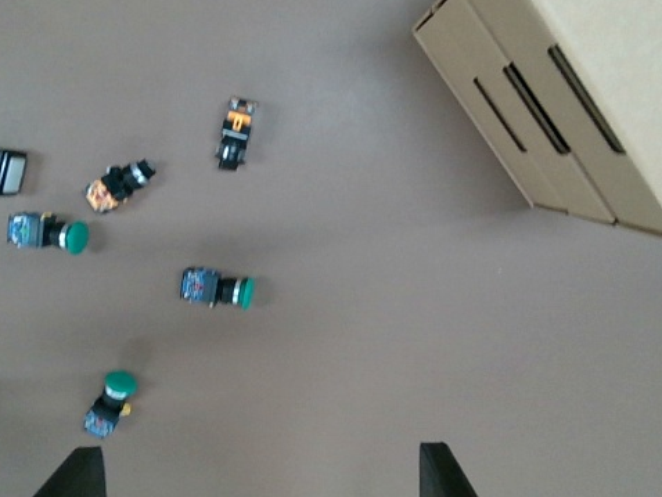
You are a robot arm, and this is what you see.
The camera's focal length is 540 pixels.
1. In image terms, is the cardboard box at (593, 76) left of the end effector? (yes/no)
no
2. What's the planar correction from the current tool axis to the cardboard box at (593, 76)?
right: 8.0 in, up: 6.1 in
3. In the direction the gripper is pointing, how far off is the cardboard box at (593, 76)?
7.8 in
